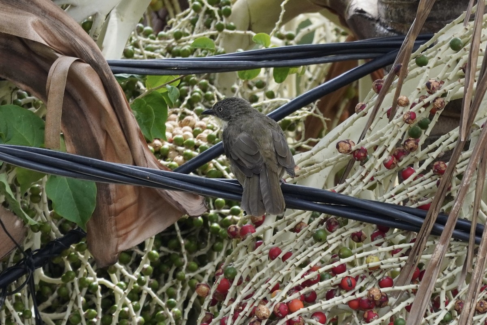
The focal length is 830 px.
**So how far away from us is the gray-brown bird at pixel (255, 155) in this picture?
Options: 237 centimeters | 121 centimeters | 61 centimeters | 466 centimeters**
121 centimeters

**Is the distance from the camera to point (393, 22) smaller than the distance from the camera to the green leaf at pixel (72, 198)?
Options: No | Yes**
No

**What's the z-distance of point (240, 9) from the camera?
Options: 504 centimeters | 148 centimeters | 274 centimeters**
148 centimeters

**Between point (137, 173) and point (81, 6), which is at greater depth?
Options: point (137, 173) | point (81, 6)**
point (81, 6)

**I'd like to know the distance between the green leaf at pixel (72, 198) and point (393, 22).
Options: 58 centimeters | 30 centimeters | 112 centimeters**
58 centimeters

